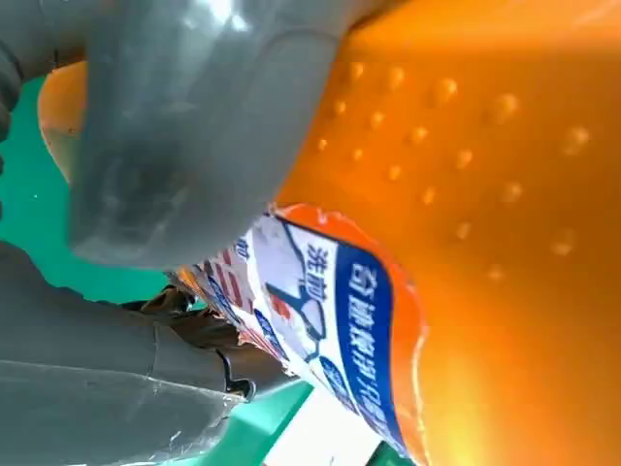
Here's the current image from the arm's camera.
**i need the depth for point (240, 444)
Roughly is fine.**
Approximately 59 cm.

**Tell me the distance between the camera and point (112, 277). Roughly is fine.**
It's roughly 33 cm from the lens.

**Guess how far point (34, 151) is from the lens. Roughly is fine.**
About 25 cm.

**How far is point (309, 397) to point (104, 276)? Roughly is fine.**
Approximately 45 cm.

**Pick the nearer of point (309, 397) and point (104, 276).**
Looks like point (104, 276).

